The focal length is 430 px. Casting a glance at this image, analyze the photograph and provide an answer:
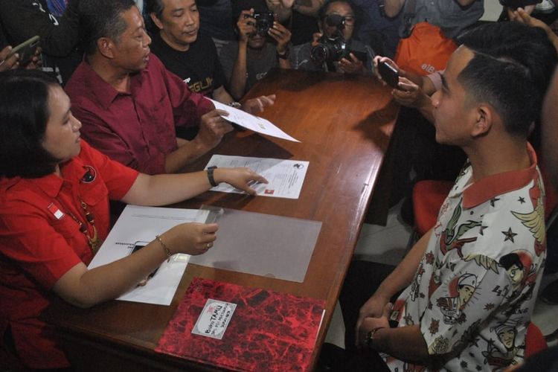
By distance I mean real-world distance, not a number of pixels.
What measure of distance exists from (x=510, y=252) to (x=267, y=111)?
1.19 metres

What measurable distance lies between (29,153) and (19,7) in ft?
4.07

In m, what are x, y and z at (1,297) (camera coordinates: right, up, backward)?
(-0.77, -0.31, -1.19)

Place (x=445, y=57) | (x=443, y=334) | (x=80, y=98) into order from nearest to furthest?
(x=443, y=334) → (x=80, y=98) → (x=445, y=57)

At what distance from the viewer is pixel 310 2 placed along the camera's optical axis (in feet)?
7.98

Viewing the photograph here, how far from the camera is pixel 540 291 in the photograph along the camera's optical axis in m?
1.97

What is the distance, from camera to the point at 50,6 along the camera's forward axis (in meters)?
2.09

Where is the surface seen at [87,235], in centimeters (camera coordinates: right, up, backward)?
(-52, -13, -118)

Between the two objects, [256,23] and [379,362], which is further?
[256,23]

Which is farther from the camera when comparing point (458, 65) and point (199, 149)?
point (199, 149)

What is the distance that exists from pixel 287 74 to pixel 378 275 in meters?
1.14

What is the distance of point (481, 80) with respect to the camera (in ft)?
3.05

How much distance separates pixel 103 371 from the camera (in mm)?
1077

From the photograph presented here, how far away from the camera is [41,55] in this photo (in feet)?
6.96

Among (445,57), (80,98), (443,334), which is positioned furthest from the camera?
(445,57)

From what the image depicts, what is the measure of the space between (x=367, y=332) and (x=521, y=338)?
1.23 feet

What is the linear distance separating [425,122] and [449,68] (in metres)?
1.32

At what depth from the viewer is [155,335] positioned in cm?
94

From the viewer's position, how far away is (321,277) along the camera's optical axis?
106 cm

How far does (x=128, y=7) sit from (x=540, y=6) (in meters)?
1.86

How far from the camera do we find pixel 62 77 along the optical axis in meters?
2.20

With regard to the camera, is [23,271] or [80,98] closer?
[23,271]

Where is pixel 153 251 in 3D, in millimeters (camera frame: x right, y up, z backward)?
(-296, -155, -1017)
